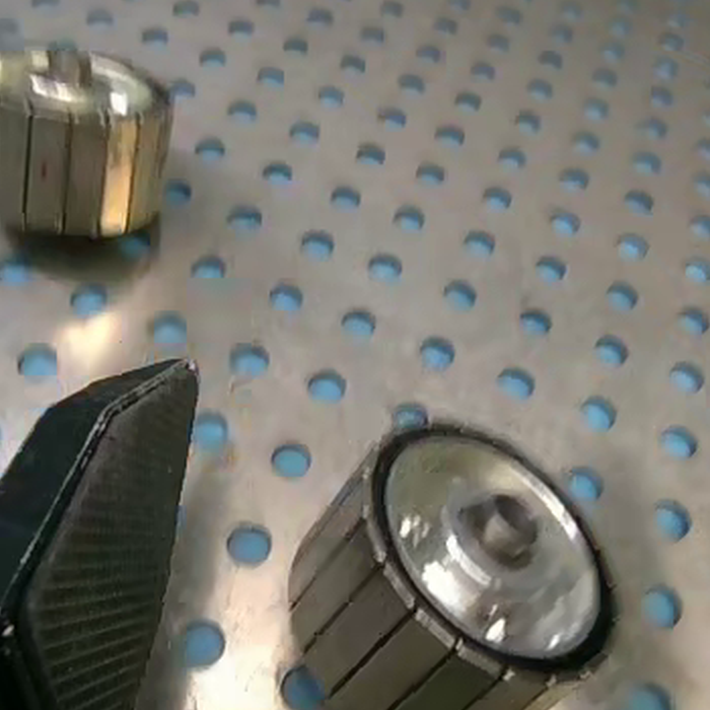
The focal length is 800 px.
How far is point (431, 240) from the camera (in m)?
0.171
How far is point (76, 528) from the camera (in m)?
0.067
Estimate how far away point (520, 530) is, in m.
0.101
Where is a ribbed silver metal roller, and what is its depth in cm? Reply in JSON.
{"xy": [59, 132], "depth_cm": 12.8}
